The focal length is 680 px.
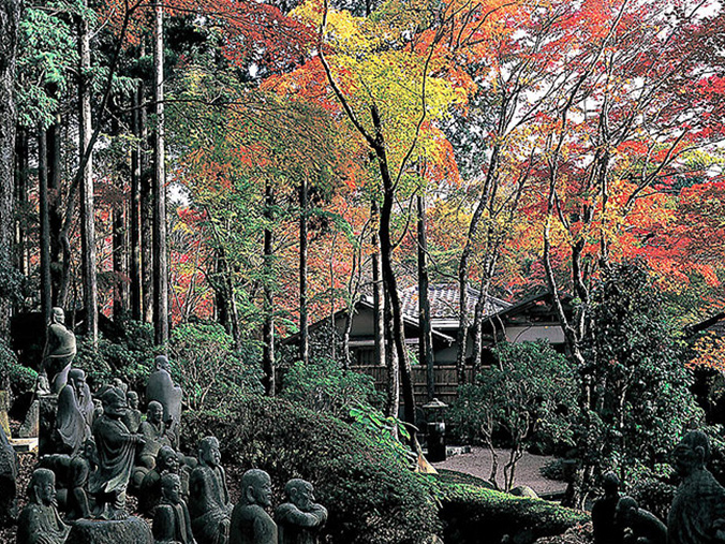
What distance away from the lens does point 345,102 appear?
11.9 metres

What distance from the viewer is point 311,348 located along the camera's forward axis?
74.1ft

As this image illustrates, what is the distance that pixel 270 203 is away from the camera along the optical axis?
1978 centimetres

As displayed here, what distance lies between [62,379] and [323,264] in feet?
50.9

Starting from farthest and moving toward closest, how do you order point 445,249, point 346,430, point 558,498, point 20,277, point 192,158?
point 445,249 → point 192,158 → point 558,498 → point 20,277 → point 346,430

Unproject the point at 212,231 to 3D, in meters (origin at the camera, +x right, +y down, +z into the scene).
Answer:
(-4.10, -1.12, 18.63)

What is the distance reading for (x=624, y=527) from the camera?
6.19 meters

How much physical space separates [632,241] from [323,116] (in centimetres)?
715

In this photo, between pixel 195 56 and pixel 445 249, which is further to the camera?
pixel 445 249

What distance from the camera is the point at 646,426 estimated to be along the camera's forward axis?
28.9 ft

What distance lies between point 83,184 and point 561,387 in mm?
10928

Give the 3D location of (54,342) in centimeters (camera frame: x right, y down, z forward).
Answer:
(-423, 97, 939)

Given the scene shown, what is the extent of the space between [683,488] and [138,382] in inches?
520

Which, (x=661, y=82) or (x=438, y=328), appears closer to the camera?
(x=661, y=82)

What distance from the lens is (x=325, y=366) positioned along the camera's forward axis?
52.0 ft

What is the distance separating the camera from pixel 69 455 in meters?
7.79

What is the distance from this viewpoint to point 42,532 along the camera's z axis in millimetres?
5453

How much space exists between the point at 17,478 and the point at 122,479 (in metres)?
2.97

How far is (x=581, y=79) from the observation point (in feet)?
47.0

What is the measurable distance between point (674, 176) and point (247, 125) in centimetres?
954

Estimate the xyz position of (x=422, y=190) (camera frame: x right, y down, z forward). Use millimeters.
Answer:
(1401, -1916, 15863)

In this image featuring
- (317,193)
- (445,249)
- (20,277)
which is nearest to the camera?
(20,277)

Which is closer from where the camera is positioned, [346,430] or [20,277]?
[346,430]
